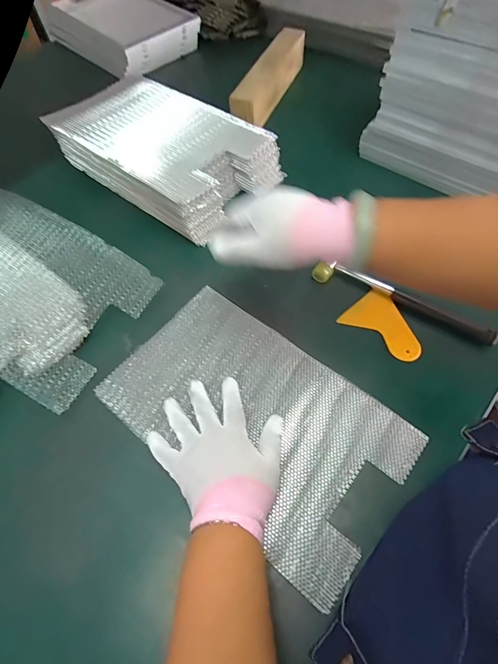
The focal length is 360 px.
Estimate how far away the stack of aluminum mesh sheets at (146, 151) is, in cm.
60.5
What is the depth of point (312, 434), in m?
0.41
